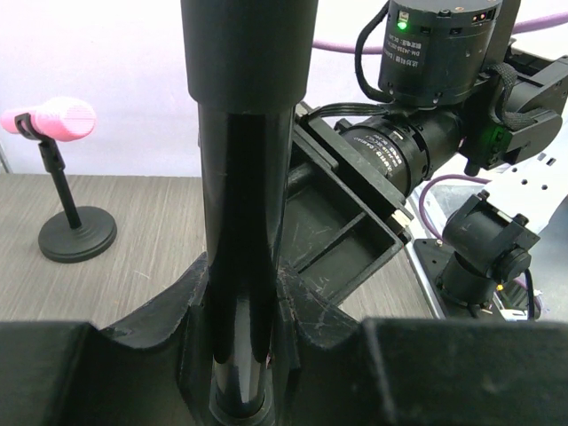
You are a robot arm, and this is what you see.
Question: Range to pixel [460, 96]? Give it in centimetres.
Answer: That's 23 centimetres.

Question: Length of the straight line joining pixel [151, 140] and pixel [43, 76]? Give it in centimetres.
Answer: Around 20 centimetres, point to point.

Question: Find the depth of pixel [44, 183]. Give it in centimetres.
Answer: Roughly 65 centimetres.

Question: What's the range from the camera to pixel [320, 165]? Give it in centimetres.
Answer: 20 centimetres.

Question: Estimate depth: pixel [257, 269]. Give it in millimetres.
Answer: Estimated at 101 millimetres.

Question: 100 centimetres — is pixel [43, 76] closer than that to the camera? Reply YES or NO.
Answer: YES

